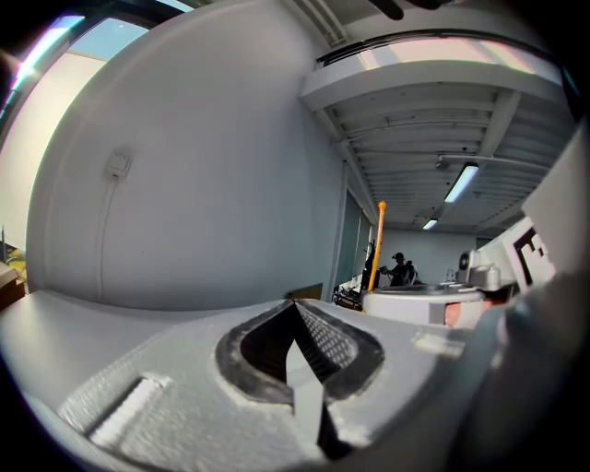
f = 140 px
1. Range to point 415,218? In m, please. Roughly is fine.
3.50
2. I need to know if point 299,132 is closer than 1.6 metres to the camera.
yes
3. how far away is point 312,112 from the camera in this shot
In m, please. Roughly is fine.
1.11
4. Depth to point 359,225, please. In m, please. Roughly is fine.
3.25
5. How far does the camera sit from point 293,198? In m, please. Roughly is fine.
1.02
